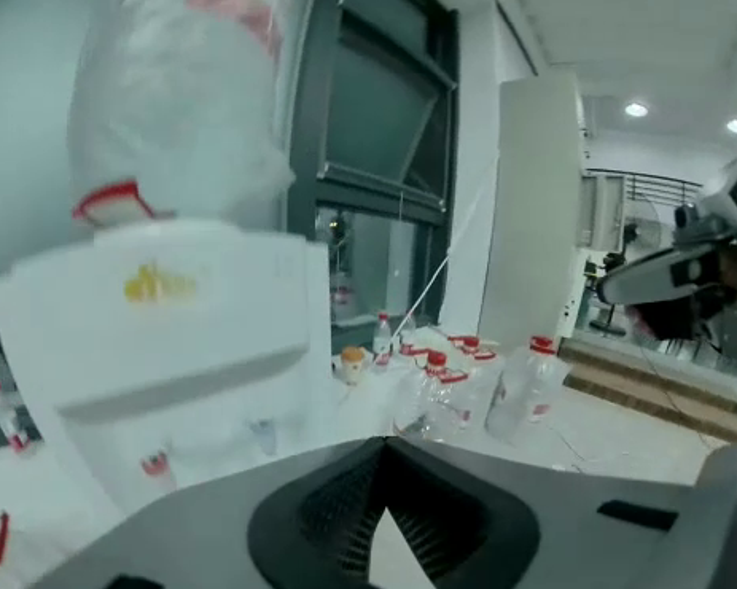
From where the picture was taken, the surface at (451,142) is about 1.3 m away.
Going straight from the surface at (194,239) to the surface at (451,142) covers 1.5 m.
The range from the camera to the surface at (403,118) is 1.2 m.
